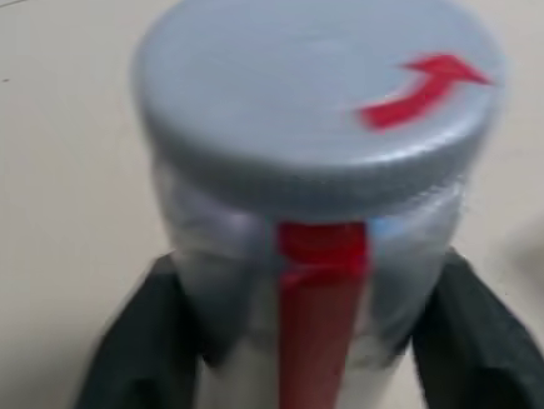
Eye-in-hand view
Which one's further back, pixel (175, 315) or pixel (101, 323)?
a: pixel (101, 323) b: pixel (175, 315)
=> a
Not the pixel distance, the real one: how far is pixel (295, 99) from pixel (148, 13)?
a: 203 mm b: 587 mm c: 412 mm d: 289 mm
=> d
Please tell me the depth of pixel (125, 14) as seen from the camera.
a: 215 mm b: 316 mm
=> b
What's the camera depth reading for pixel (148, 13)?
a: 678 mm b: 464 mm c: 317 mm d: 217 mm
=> c
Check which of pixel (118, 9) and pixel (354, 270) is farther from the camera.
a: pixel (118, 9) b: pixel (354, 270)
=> a
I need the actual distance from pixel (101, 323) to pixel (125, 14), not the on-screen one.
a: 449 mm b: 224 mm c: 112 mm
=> b
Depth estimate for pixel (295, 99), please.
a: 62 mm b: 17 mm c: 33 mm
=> a
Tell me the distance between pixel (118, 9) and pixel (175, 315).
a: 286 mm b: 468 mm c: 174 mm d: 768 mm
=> a
